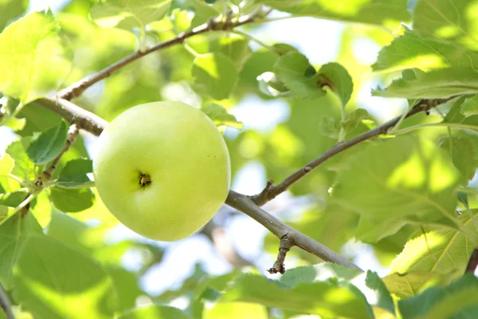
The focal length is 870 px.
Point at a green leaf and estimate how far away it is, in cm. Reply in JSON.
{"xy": [399, 185], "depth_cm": 34.4}
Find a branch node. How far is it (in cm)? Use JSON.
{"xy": [282, 254], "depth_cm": 43.6}
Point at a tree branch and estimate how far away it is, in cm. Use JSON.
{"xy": [156, 47], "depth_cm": 53.6}
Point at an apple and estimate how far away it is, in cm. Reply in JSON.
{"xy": [162, 170], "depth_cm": 43.5}
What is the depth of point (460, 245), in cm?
44.7
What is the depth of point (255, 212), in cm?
46.1
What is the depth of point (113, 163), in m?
0.441
